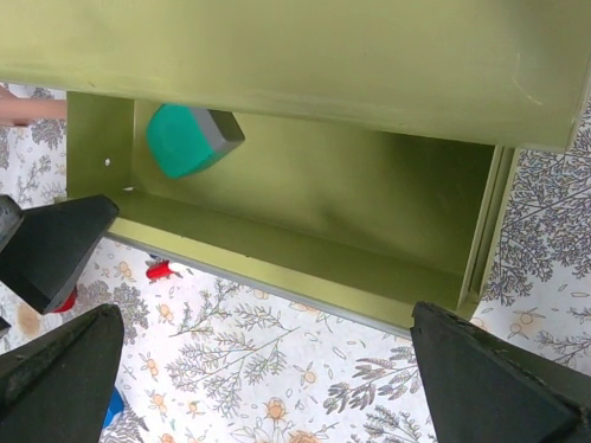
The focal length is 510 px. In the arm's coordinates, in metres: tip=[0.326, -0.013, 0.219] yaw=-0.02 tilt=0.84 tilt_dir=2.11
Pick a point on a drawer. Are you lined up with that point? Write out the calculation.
Drawer: at (342, 212)
Going straight down, the gripper lands at: (402, 243)
Gap right in the image ≈ -0.033 m
Gap up in the image ≈ 0.014 m
Image right, in the arm's axes = (cos(yaw), sin(yaw)) = (cos(-0.02), sin(-0.02)) = (1.000, -0.020)
Image up, in the arm's axes = (-sin(yaw), cos(yaw)) = (0.020, 1.000)
Move = gap right × image right + gap up × image up = -0.033 × (1.000, -0.020) + 0.014 × (0.020, 1.000) = (-0.033, 0.015) m
New position = tip + move = (0.326, -0.013) + (-0.033, 0.015) = (0.293, 0.002) m
Length of the move = √((-0.033)² + 0.015²) = 0.036 m
Lined up (within 0.02 m)? 0.036 ≥ 0.02, so no
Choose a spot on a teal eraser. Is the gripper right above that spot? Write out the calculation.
Teal eraser: at (192, 133)
Going straight down, the gripper lands at: (402, 243)
Gap right in the image ≈ -0.115 m
Gap up in the image ≈ 0.057 m
Image right, in the arm's axes = (cos(yaw), sin(yaw)) = (cos(-0.02), sin(-0.02)) = (1.000, -0.020)
Image up, in the arm's axes = (-sin(yaw), cos(yaw)) = (0.020, 1.000)
Move = gap right × image right + gap up × image up = -0.115 × (1.000, -0.020) + 0.057 × (0.020, 1.000) = (-0.114, 0.059) m
New position = tip + move = (0.326, -0.013) + (-0.114, 0.059) = (0.212, 0.046) m
Length of the move = √((-0.114)² + 0.059²) = 0.128 m
Lined up (within 0.02 m)? 0.128 ≥ 0.02, so no
